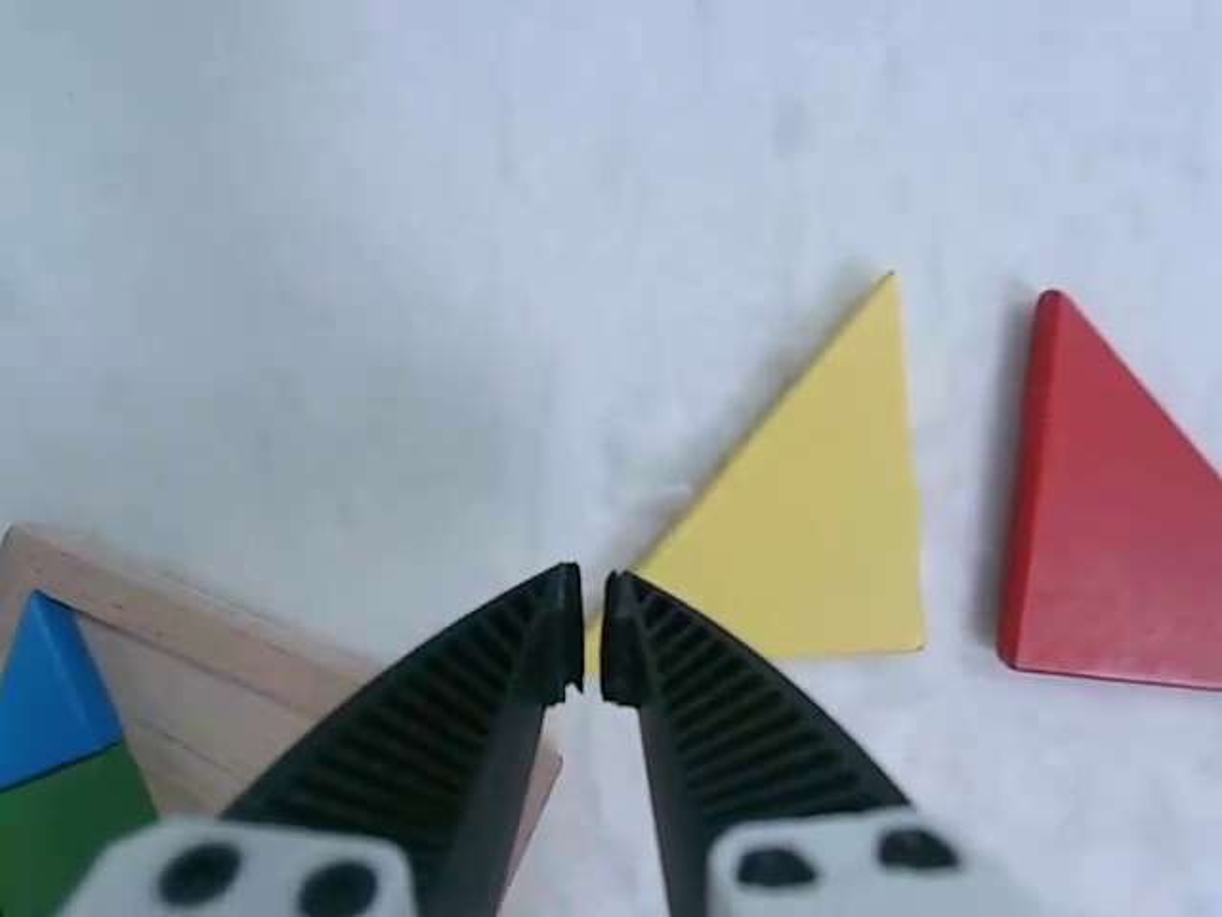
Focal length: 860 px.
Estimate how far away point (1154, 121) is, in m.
0.155
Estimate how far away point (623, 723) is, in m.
0.179
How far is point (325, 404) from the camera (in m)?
0.182
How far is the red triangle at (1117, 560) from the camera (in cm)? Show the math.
Physical span ≈ 5.5 cm
Edge pixels: (1106, 678), (1135, 374)
Span in the image = sqrt((1135 - 1106)^2 + (678 - 374)^2) = 305 px
Distance from the camera = focal length * physical span / span in the image = 860 * 5.5 / 305 = 15.5 cm
